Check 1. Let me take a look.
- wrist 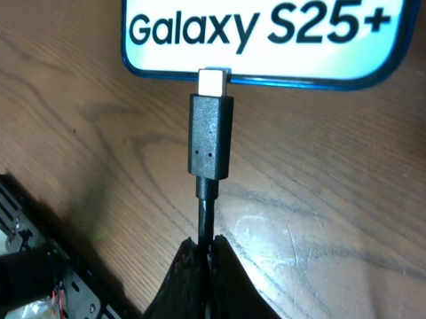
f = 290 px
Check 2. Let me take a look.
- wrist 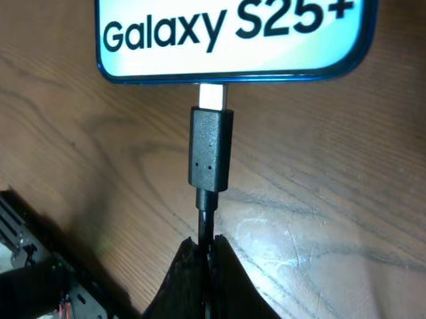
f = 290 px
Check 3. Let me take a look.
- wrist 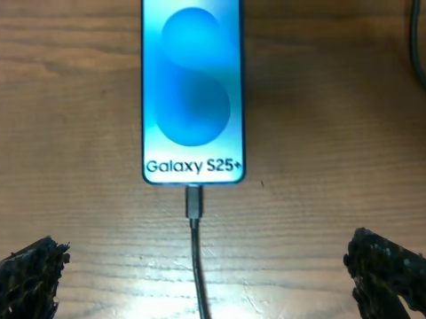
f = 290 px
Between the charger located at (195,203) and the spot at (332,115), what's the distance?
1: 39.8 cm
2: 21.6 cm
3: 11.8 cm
3
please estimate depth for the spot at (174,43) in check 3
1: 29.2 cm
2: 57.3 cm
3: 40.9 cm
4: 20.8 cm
4
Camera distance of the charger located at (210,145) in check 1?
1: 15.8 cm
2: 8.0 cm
2
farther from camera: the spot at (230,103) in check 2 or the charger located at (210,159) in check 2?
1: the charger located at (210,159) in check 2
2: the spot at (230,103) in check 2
2
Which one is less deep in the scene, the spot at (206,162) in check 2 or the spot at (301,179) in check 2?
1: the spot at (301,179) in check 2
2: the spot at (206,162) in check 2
2
